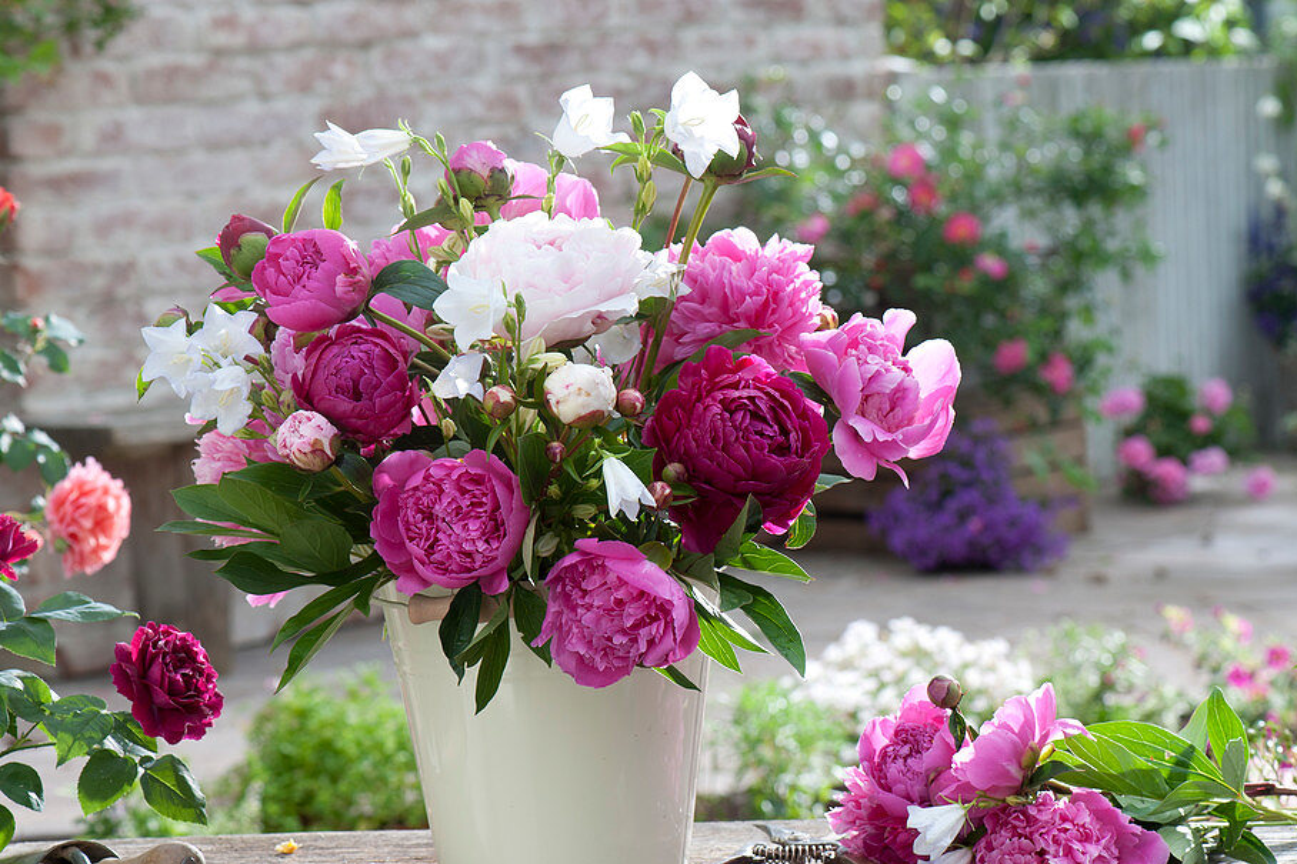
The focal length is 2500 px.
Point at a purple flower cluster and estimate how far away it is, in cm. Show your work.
Pixel: (969, 513)
Edges: (873, 511), (1067, 536)
Span in the image = sqrt((1067 - 873)^2 + (536 - 511)^2) = 196 px
Physical span: about 36.3 cm
Depth = focal length * physical span / span in the image = 2500 * 36.3 / 196 = 463.0 cm
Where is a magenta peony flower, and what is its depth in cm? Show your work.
Pixel: (1063, 856)
Edges: (972, 863), (1166, 846)
Span in the image = sqrt((1166 - 972)^2 + (863 - 846)^2) = 195 px
Physical span: about 10.6 cm
Depth = focal length * physical span / span in the image = 2500 * 10.6 / 195 = 135.9 cm
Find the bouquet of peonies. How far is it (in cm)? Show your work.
Pixel: (536, 400)
Edges: (146, 380), (952, 393)
Span in the image = sqrt((952 - 146)^2 + (393 - 380)^2) = 806 px
Physical span: about 42.0 cm
Depth = focal length * physical span / span in the image = 2500 * 42.0 / 806 = 130.3 cm
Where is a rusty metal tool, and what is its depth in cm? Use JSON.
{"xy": [783, 856], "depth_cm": 146.8}
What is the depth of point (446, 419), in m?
1.321
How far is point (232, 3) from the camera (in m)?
3.787
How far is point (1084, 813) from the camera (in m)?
1.355
